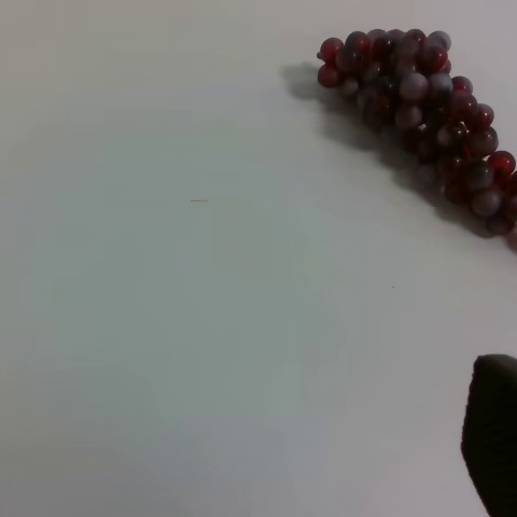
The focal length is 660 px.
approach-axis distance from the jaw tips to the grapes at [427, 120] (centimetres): 34.8
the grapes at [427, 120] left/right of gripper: right
